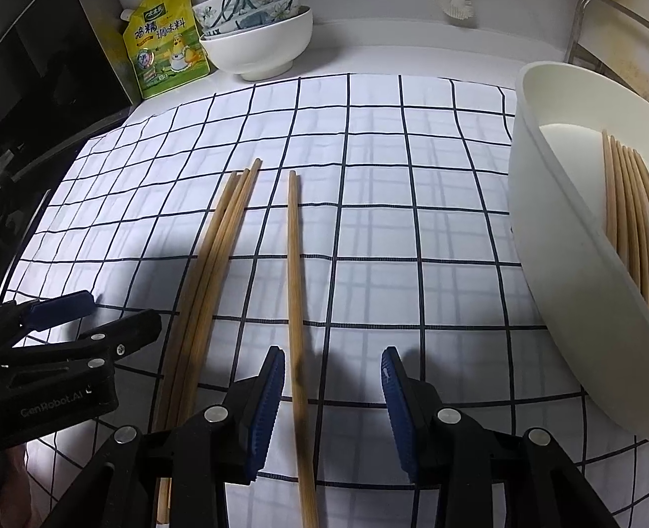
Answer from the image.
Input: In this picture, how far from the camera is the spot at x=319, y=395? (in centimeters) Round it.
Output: 13 centimeters.
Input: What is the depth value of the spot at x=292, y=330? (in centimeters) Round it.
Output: 15 centimeters.
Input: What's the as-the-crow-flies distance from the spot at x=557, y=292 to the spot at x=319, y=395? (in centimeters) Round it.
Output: 12 centimeters.
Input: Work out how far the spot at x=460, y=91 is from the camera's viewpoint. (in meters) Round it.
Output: 0.22 meters.
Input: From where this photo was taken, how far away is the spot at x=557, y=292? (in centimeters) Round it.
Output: 11 centimeters.
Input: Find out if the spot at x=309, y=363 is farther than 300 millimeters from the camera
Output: No.
